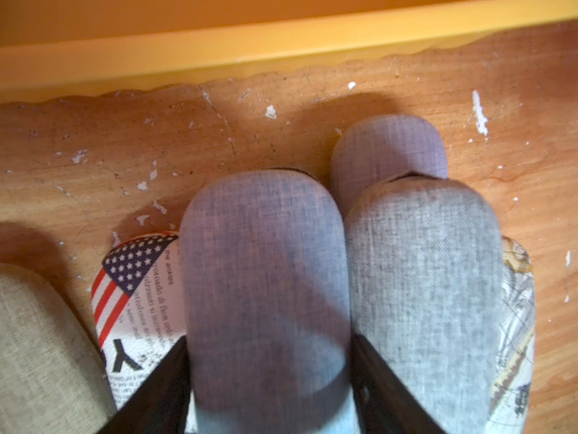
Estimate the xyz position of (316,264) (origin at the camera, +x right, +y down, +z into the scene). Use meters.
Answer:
(0.009, 0.014, 0.081)

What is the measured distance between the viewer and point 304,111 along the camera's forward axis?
13.9cm

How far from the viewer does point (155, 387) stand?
6.7 cm

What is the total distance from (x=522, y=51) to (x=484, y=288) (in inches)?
6.56

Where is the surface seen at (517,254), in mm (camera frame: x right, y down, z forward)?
(136, 21, 159)

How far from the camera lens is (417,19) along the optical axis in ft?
0.234

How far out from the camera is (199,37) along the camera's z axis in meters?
0.058

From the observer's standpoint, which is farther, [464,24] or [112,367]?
[112,367]

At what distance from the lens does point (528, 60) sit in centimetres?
17.0

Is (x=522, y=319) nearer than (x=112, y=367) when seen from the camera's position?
No

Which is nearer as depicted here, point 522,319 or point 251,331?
point 251,331

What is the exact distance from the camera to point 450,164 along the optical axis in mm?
170

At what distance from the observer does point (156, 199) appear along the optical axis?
0.416 feet

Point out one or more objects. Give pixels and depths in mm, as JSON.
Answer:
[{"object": "light blue case", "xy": [264, 263], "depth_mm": 78}, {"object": "newsprint case", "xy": [140, 301], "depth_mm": 103}, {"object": "grey case", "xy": [422, 281], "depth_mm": 89}]

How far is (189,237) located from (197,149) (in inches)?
2.64

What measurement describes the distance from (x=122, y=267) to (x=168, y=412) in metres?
0.060

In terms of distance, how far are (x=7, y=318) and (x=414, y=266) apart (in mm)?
163

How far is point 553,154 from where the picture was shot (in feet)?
0.623
